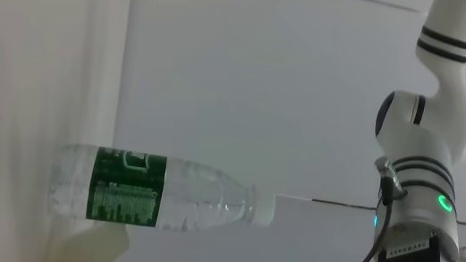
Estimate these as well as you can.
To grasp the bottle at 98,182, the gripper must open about 6 centimetres.
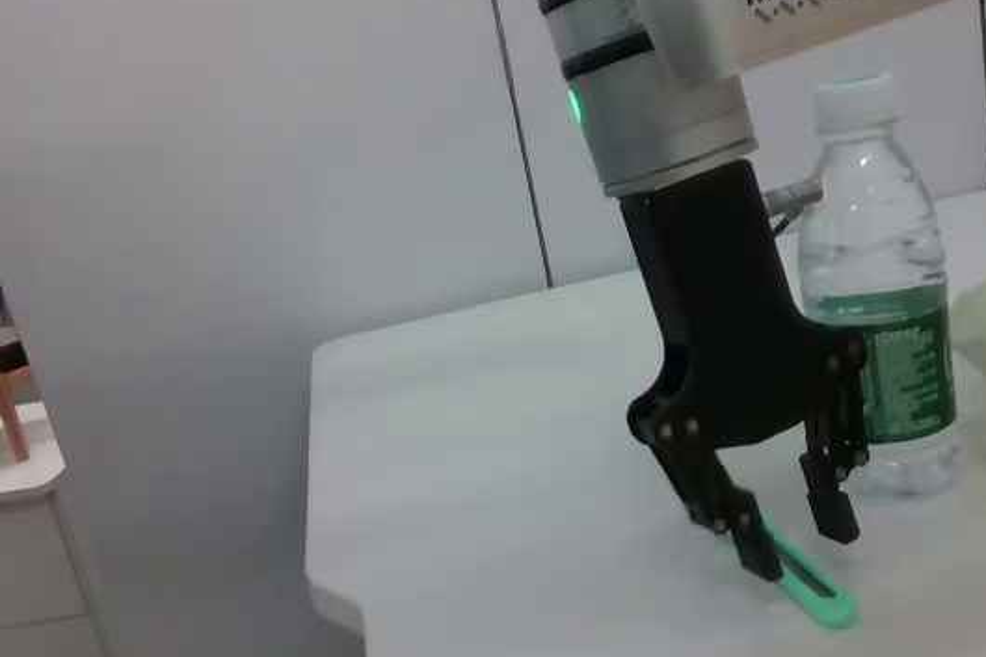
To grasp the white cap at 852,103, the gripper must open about 2 centimetres.
